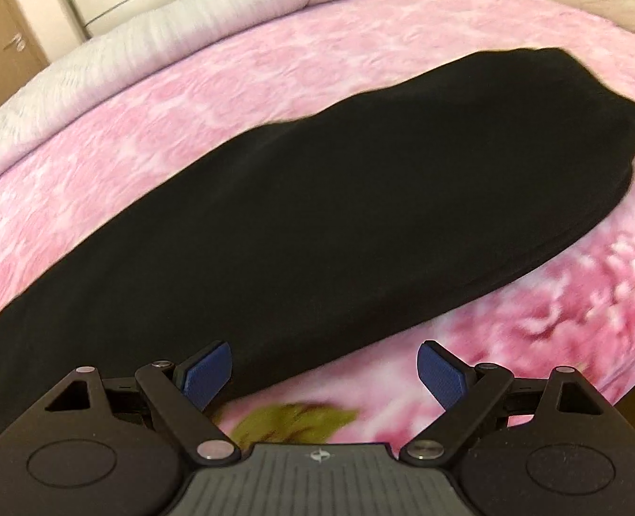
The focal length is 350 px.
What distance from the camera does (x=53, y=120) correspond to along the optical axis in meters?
0.719

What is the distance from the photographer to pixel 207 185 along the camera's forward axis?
0.314m

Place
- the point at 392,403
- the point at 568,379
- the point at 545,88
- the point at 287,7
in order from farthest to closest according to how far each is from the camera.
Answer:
the point at 287,7
the point at 545,88
the point at 392,403
the point at 568,379

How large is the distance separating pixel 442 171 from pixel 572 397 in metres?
0.188

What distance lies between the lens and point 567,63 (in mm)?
222

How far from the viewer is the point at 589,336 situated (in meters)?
0.161

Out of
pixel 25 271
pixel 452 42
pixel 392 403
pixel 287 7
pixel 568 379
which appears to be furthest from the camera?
pixel 287 7

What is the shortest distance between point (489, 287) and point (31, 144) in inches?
44.54

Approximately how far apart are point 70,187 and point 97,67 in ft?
1.549

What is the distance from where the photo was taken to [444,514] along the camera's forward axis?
39 mm

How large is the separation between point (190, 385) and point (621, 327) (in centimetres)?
22.7

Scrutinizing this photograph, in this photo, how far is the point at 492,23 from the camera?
49.6cm

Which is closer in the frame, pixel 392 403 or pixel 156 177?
pixel 392 403

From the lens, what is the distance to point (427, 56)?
446 millimetres

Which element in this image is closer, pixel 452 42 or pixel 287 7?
pixel 452 42

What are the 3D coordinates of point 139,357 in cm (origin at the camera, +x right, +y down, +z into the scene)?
(-13.0, 7.2, 22.8)

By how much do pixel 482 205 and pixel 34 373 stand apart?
15.99 inches

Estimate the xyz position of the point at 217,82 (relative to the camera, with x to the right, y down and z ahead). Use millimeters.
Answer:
(-181, -320, 567)

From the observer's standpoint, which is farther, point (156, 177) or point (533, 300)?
point (156, 177)

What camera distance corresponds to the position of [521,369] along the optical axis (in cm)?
16.4

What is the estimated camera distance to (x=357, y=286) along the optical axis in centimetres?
21.2

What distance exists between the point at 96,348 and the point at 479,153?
331mm

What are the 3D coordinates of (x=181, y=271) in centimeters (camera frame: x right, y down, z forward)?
(-10.7, 1.0, 26.4)
